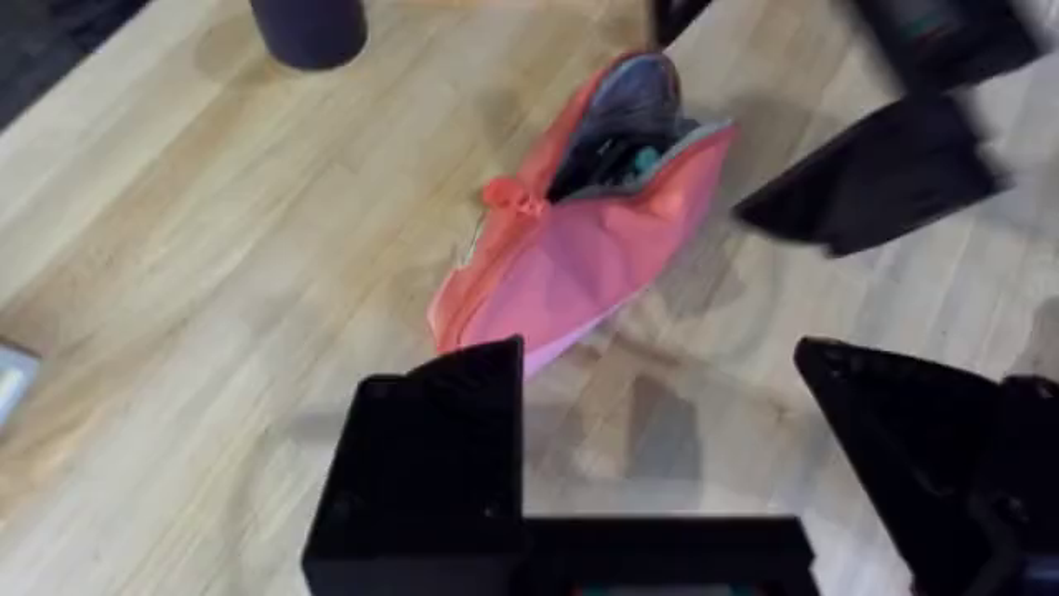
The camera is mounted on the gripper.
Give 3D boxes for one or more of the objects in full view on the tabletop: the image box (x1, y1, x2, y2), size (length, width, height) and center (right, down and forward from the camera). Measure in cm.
pink zipper pouch: [429, 53, 735, 374]; [22.1, 10.0, 9.2]; [3.6, -4.3, 37.1] cm

